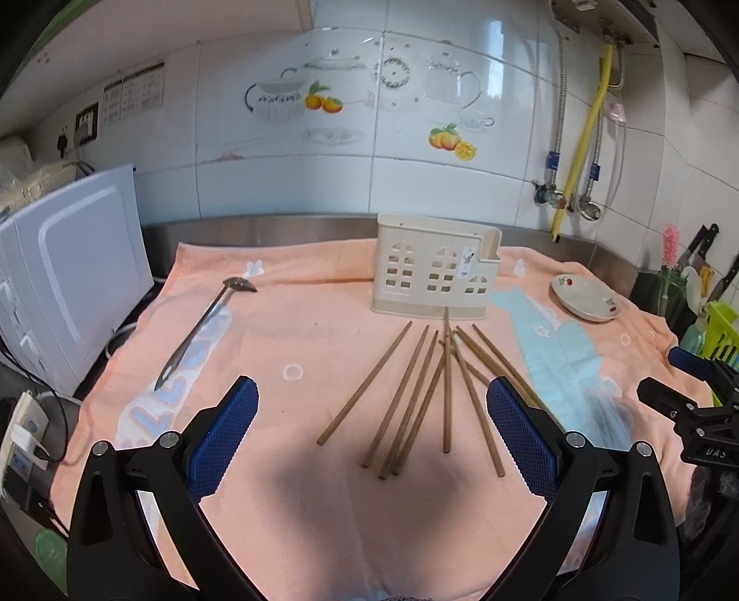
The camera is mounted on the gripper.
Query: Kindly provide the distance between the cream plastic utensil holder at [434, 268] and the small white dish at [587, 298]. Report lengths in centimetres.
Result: ~42.9 centimeters.
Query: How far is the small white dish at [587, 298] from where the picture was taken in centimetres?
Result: ~52.2 centimeters.
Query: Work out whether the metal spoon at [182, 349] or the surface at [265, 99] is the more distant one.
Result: The surface at [265, 99].
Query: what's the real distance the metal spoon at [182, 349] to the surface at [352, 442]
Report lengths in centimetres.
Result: ~24.9 centimeters.
